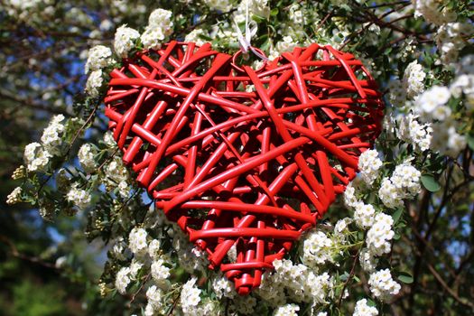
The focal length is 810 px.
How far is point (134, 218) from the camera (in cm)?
68.5
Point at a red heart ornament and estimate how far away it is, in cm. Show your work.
Location: (243, 144)
Edge pixels: (116, 136), (367, 147)
Span in the image = sqrt((367 - 116)**2 + (147 - 136)**2) = 251 px
True span ~ 18.3 cm
Distance from the camera = focal length * true span / span in the image = 810 * 18.3 / 251 = 59.1 cm
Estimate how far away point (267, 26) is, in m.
0.693
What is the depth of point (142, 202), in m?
0.688
